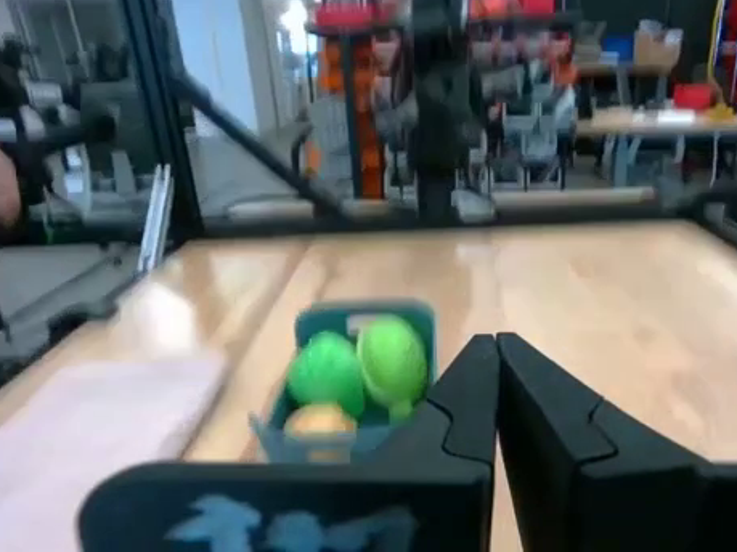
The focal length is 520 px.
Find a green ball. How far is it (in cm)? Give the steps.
Pixel: (323, 377)
Edge pixels: (292, 362), (361, 379)
Span in pixels = √((361 − 292)² + (379 − 362)²) = 71 px
True span ≈ 4.5 cm
Distance = focal length × true span / span in pixels = 520 × 4.5 / 71 = 33.0 cm
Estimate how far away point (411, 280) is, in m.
0.576
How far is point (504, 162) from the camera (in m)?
2.148
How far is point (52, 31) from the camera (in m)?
3.617
